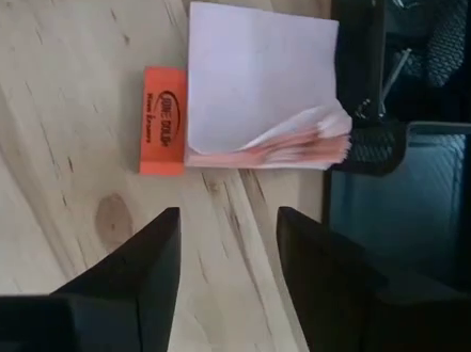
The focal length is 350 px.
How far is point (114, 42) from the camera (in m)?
0.145
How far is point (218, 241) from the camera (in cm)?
16.5
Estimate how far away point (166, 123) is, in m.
0.153
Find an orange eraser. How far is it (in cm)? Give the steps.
Location: (162, 120)
Edge pixels: (161, 174), (167, 67)
Size in the image = sqrt((167 - 161)^2 + (174 - 67)^2) = 107 px
Actual size ≈ 4.7 cm
Distance from the camera = focal length * actual size / size in the image = 350 * 4.7 / 107 = 15.4 cm
